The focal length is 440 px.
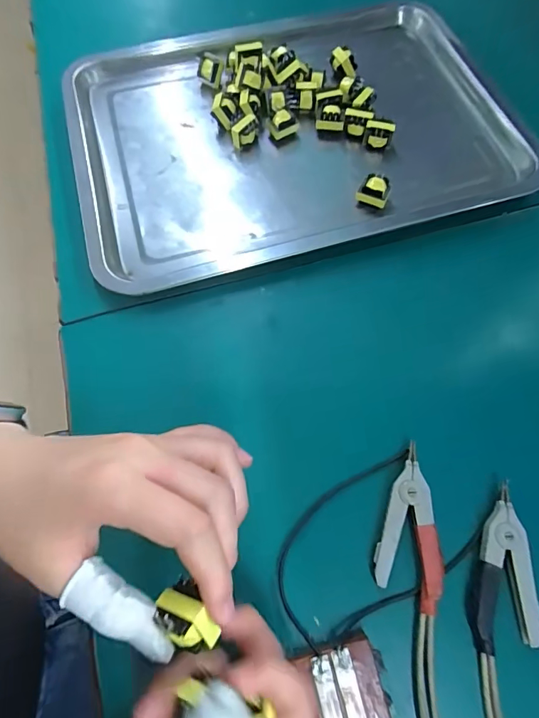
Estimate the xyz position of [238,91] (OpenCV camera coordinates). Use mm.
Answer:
(-29, -245, 399)

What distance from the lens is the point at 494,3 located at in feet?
3.75

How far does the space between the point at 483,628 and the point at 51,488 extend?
0.24 metres

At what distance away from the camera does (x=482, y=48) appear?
1.24 meters

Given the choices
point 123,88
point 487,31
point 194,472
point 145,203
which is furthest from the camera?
point 487,31

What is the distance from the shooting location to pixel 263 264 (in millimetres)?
334

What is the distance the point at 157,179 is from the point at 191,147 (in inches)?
1.97

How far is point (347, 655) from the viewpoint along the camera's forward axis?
0.24 metres

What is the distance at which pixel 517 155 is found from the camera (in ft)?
1.22

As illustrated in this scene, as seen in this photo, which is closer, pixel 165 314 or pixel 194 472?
pixel 194 472

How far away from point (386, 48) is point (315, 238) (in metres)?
0.26

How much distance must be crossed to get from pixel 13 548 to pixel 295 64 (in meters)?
0.42

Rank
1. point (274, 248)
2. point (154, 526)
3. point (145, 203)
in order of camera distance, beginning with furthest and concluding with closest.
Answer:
point (145, 203) > point (274, 248) > point (154, 526)

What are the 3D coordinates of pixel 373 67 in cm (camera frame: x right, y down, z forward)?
(10.0, -28.0, 42.1)

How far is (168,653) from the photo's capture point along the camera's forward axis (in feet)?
0.61

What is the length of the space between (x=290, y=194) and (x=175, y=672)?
340mm

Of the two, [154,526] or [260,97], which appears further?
[260,97]

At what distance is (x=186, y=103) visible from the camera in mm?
423

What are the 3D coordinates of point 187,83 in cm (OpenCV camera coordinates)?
(-8.1, -27.1, 42.9)

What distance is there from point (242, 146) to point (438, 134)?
18.0 centimetres

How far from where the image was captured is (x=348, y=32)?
0.45 metres

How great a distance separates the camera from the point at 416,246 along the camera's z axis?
370mm
